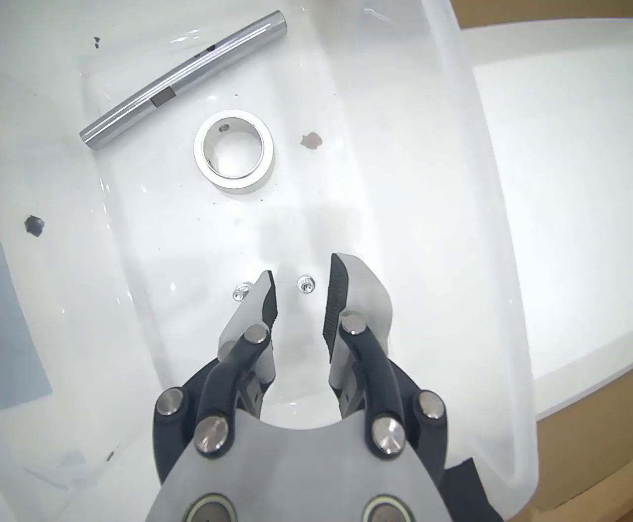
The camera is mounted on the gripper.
Q1. Give me the width of the metal rod, please.
A1. 1.5 centimetres

